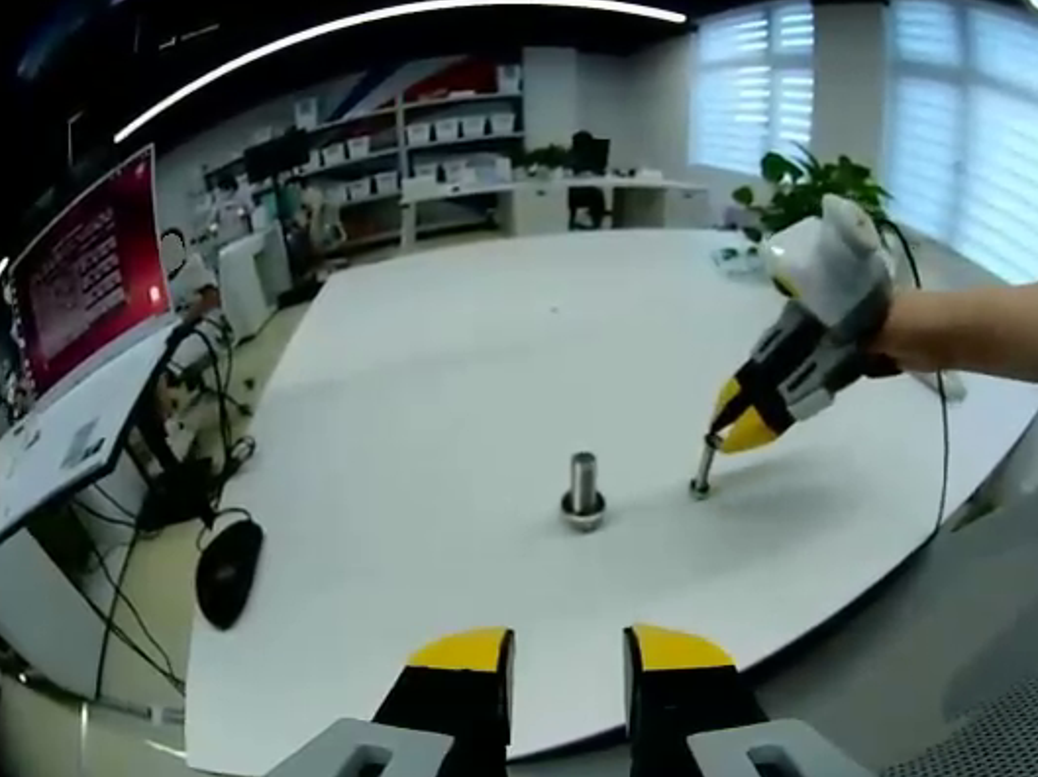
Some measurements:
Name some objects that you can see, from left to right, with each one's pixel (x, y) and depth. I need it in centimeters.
- black computer mouse: [226, 568], 27.4 cm
- computer monitor: [287, 152], 253.4 cm
- white storage bin: [418, 134], 393.7 cm
- white storage bin: [501, 124], 411.8 cm
- black office chair: [589, 155], 331.4 cm
- green potted plant: [799, 183], 72.3 cm

